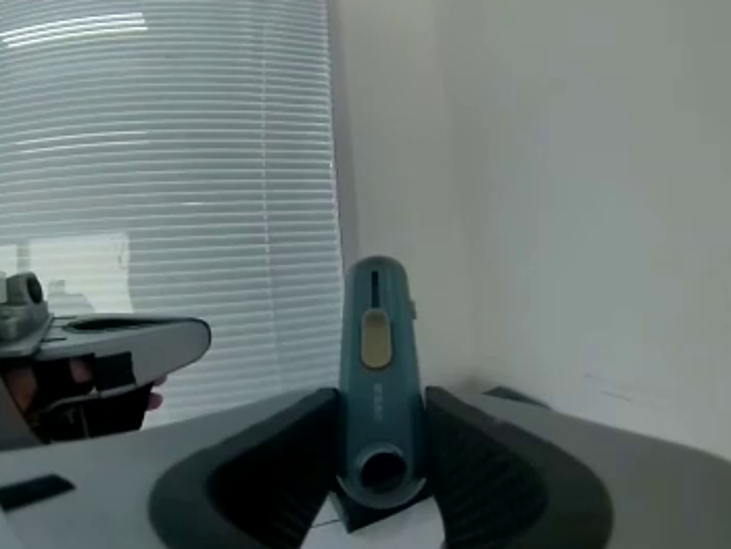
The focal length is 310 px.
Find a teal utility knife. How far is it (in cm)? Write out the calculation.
Location: (379, 378)
Edges: (339, 385), (420, 385)
Apparent size = 420 - 339 = 81 px
True size: about 2.9 cm
Depth = focal length * true size / apparent size = 310 * 2.9 / 81 = 11.1 cm
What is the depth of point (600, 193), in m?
0.409
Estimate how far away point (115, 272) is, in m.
0.508
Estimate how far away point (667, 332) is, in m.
0.319
